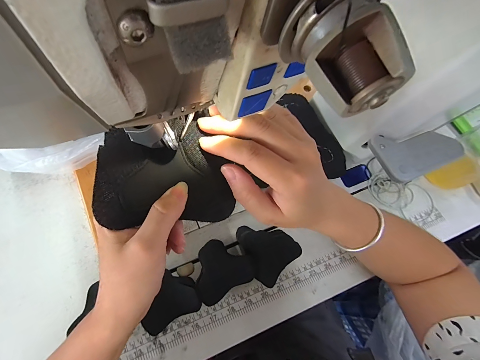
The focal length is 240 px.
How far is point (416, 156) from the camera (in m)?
0.30
